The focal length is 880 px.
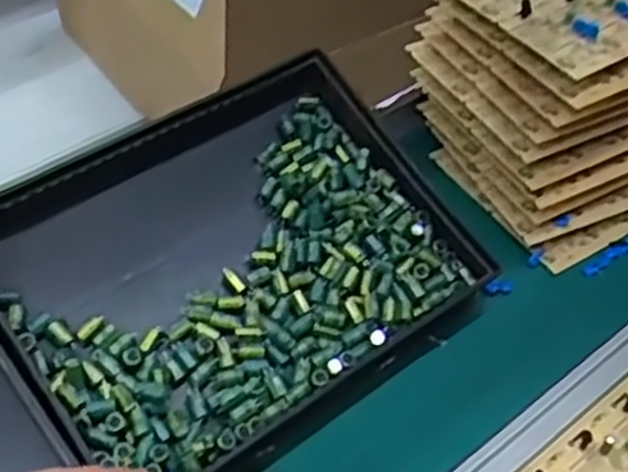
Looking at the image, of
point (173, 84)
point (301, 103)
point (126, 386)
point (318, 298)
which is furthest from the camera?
point (173, 84)

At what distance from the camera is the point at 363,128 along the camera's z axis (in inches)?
19.72

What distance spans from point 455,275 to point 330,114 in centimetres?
12.0

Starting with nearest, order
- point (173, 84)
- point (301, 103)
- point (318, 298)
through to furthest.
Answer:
1. point (318, 298)
2. point (301, 103)
3. point (173, 84)

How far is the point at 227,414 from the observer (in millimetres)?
411

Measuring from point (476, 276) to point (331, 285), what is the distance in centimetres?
8.0

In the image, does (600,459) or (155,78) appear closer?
(600,459)

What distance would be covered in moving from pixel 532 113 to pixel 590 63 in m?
0.042

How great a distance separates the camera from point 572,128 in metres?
0.471

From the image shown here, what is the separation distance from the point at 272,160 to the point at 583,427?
0.218m

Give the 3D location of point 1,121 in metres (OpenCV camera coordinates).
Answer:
(-0.275, -0.101, 0.786)

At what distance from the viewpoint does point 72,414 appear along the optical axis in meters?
0.393

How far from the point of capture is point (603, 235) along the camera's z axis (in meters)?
0.518

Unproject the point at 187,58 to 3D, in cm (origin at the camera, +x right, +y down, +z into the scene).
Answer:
(-9.5, -13.4, 66.6)

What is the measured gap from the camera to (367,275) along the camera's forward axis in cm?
45.8

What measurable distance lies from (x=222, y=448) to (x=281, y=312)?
8.0 centimetres

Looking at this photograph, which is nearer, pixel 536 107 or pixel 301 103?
pixel 536 107

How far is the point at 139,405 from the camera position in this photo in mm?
407

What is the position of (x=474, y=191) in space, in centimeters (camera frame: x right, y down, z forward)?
(10.0, -2.7, 54.0)

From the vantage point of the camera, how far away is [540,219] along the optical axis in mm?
492

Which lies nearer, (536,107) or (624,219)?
(536,107)

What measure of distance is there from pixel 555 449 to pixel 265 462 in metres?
0.146

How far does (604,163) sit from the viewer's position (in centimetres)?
49.9
